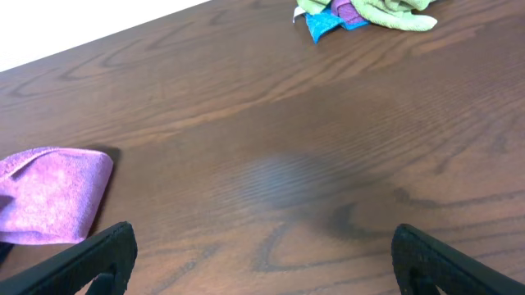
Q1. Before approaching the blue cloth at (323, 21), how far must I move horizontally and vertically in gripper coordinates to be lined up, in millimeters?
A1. It's 103 millimeters to the right and 77 millimeters up in the gripper's frame.

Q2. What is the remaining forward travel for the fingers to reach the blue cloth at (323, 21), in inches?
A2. 16.5 inches forward.

